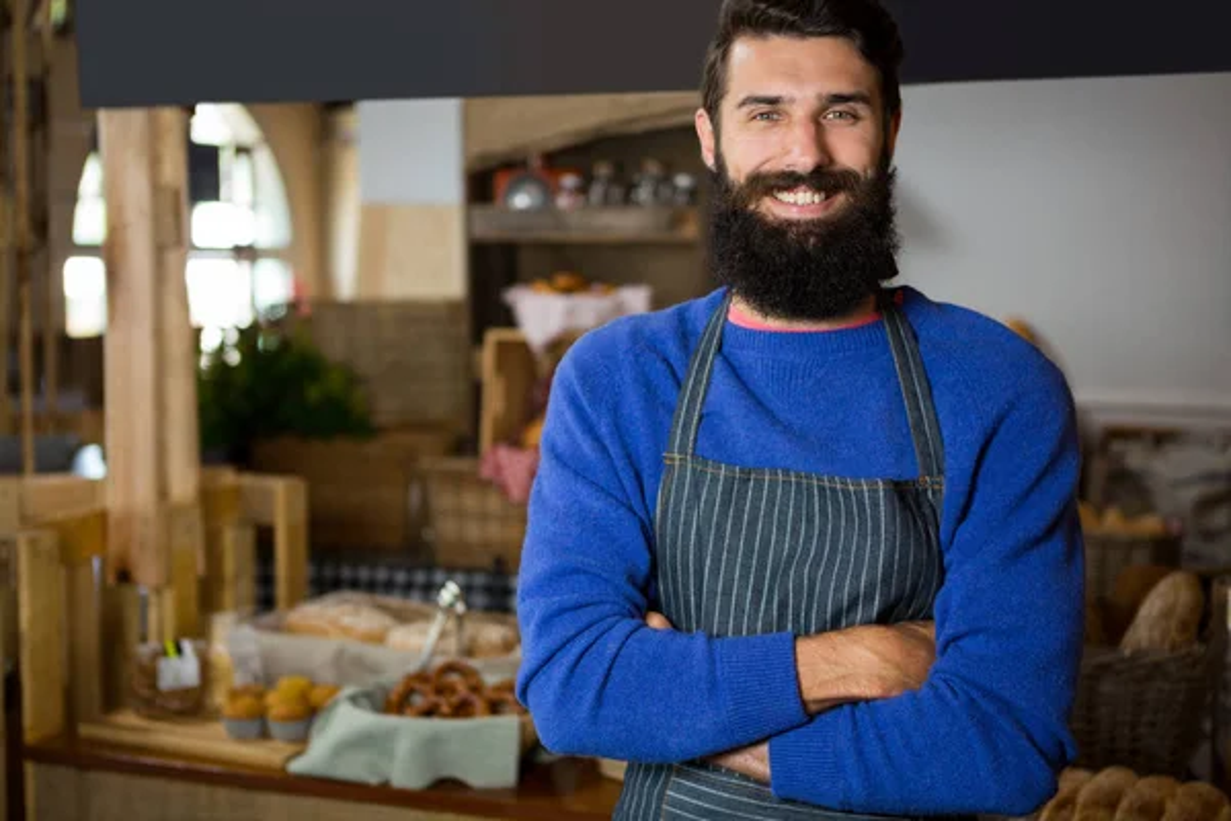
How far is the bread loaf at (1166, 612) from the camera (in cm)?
269.1
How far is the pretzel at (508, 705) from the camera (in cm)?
272.3
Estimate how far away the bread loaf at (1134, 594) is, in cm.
317.0
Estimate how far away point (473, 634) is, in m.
3.010
